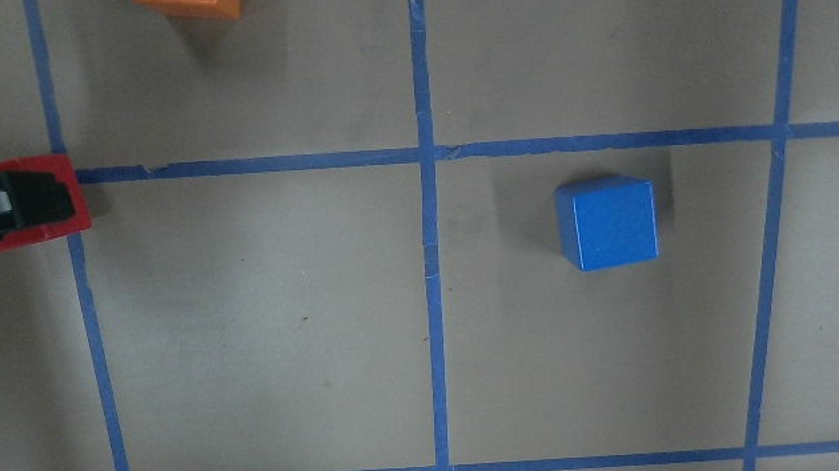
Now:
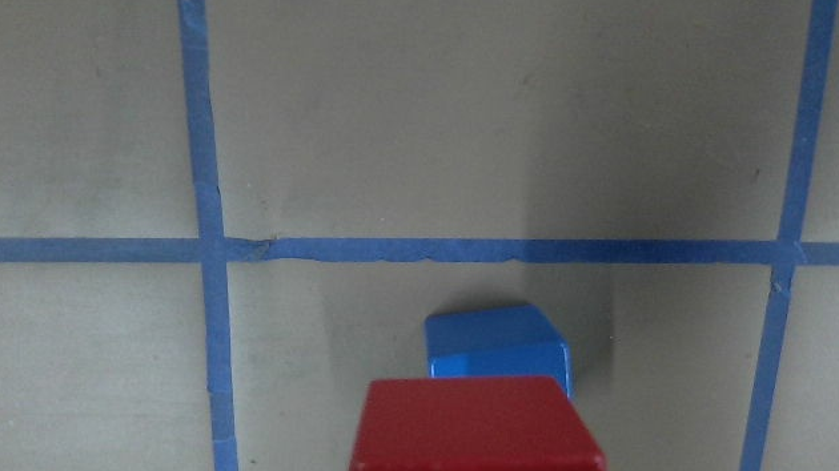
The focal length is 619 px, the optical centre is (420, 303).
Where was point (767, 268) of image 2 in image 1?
[769, 142]
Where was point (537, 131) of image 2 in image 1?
[620, 65]
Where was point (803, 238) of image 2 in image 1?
[790, 121]
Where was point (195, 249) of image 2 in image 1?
[416, 154]
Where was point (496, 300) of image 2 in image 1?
[598, 174]
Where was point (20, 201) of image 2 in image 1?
[315, 131]
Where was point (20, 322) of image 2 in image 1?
[312, 207]
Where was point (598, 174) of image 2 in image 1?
[659, 90]
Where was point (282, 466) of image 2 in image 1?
[468, 291]
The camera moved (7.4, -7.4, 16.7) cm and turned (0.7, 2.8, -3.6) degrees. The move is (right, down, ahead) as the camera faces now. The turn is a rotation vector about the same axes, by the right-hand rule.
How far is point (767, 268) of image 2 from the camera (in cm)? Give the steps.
In image 1: (769, 142)
Lens distortion: small
Corrected for the turn = (769, 142) rotated by (-0.7, -2.8, 3.6) degrees = (738, 175)
Parallax in y = 175 - 268 = -93 px
Pixels from centre = 175 - 303 = -128 px
Depth = (focal length * move down - pixels from centre * move ahead) / parallax = (619 * (-7.4) - (-128) * 16.7) / (-93) = (-4580.6 - (-2137.6)) / (-93) = -2443 / (-93) = 26.3 cm
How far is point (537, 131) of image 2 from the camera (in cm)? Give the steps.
In image 1: (620, 65)
Lens distortion: small
Corrected for the turn = (620, 65) rotated by (-0.7, -2.8, 3.6) degrees = (600, 89)
Parallax in x = 600 - 537 = 63 px
Pixels from centre = 600 - 420 = 180 px
Depth = (focal length * move right - pixels from centre * move ahead) / parallax = (619 * 7.4 - 180 * 16.7) / 63 = (4580.6 - 3006) / 63 = 1574.6 / 63 = 25.0 cm
